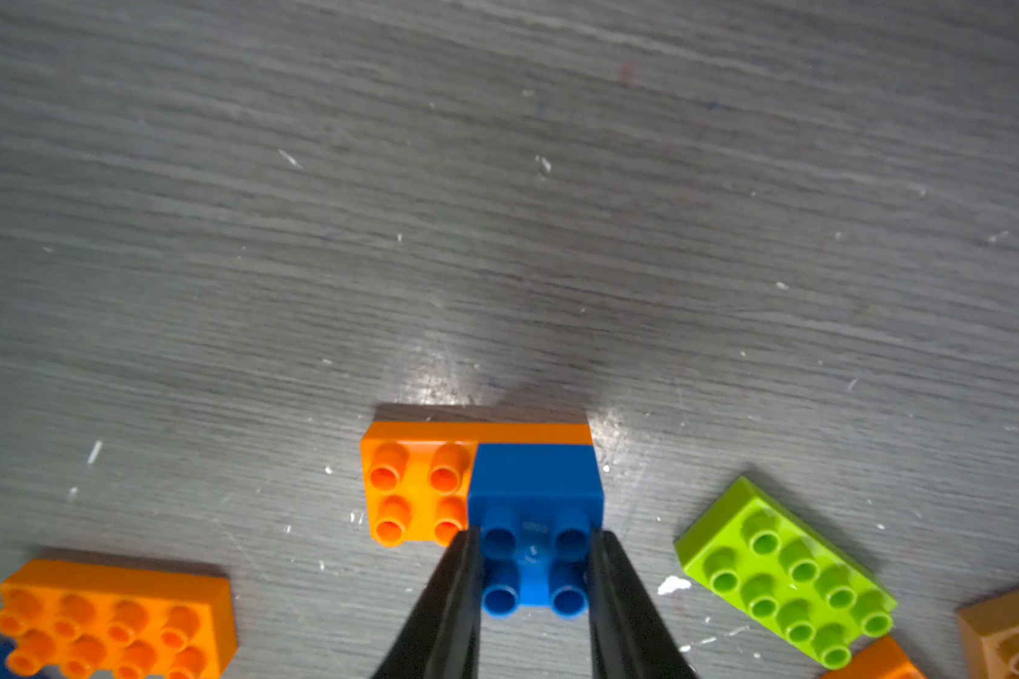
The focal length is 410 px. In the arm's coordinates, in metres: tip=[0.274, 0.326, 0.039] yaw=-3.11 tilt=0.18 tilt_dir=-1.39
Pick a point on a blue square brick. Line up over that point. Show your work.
Blue square brick: at (536, 485)
Going straight down, the gripper lands at: (550, 549)
Error right in the picture ≈ -0.003 m
Error up in the picture ≈ 0.012 m
Picture right, in the arm's axes = (cos(yaw), sin(yaw)) = (cos(-3.11), sin(-3.11)) = (-1.000, -0.032)
Picture up, in the arm's axes = (-sin(yaw), cos(yaw)) = (0.032, -1.000)
Move = error right × picture right + error up × picture up = -0.003 × (-1.000, -0.032) + 0.012 × (0.032, -1.000) = (0.003, -0.012) m
Target = tip + move = (0.274, 0.326) + (0.003, -0.012) = (0.277, 0.314) m
Length of the move = √(0.003² + (-0.012)²) = 0.012 m
Lined up already (within 0.02 m)? 0.012 < 0.02, so yes
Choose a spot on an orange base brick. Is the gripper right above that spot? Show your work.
Orange base brick: at (416, 491)
Going straight down, the gripper lands at: (550, 549)
Error right in the picture ≈ -0.037 m
Error up in the picture ≈ 0.000 m
Picture right, in the arm's axes = (cos(yaw), sin(yaw)) = (cos(-3.11), sin(-3.11)) = (-1.000, -0.032)
Picture up, in the arm's axes = (-sin(yaw), cos(yaw)) = (0.032, -1.000)
Move = error right × picture right + error up × picture up = -0.037 × (-1.000, -0.032) + 0.000 × (0.032, -1.000) = (0.037, 0.001) m
Target = tip + move = (0.274, 0.326) + (0.037, 0.001) = (0.311, 0.327) m
Length of the move = √(0.037² + 0.001²) = 0.037 m
Lined up (within 0.02 m)? 0.037 ≥ 0.02, so no
